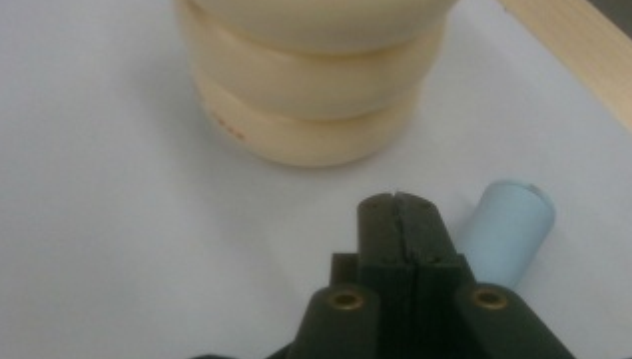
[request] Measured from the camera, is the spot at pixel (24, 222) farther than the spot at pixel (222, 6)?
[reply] yep
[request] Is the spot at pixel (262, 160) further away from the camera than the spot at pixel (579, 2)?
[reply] nope
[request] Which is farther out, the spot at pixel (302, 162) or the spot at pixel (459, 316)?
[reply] the spot at pixel (302, 162)
